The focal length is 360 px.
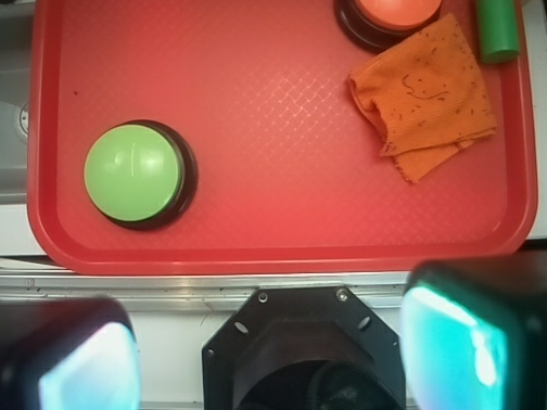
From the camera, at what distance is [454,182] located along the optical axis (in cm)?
29.1

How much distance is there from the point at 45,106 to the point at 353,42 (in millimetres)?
262

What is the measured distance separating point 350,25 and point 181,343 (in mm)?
294

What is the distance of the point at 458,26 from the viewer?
0.919ft

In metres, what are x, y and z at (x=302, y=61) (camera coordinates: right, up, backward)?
(0.024, 0.119, -0.292)

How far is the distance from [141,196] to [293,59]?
6.48 inches

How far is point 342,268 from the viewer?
0.916ft

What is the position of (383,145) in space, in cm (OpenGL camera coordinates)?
(8.4, 4.5, -27.2)

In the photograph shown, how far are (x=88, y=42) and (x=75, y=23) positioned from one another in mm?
23

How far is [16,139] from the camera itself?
0.977 ft

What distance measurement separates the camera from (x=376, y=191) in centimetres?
29.1

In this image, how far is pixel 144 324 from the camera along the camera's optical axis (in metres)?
0.292

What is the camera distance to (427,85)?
0.921 feet

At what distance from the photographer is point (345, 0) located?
0.276 metres

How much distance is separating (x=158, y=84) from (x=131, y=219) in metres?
0.117

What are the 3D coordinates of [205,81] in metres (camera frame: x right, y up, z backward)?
(-0.056, 0.102, -0.292)

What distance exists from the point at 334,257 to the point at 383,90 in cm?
13.8

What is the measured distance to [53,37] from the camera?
0.940 feet
